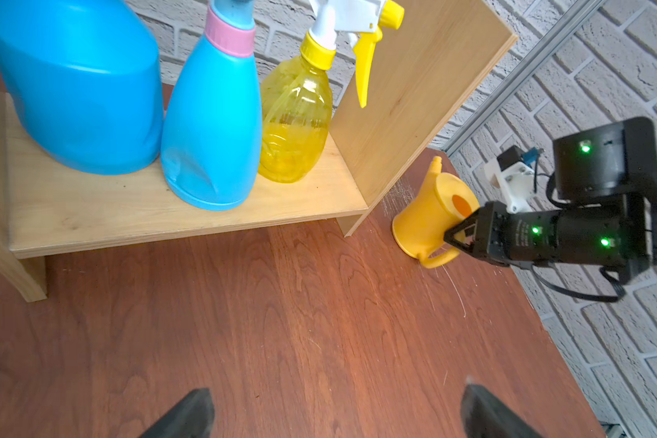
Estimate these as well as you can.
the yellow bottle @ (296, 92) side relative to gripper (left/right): left
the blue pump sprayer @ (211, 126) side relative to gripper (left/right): left
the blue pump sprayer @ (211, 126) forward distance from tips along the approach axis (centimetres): 15
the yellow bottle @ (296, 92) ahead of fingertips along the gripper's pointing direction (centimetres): 23
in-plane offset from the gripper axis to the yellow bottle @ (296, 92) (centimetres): left 4; up 9
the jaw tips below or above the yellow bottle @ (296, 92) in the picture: below
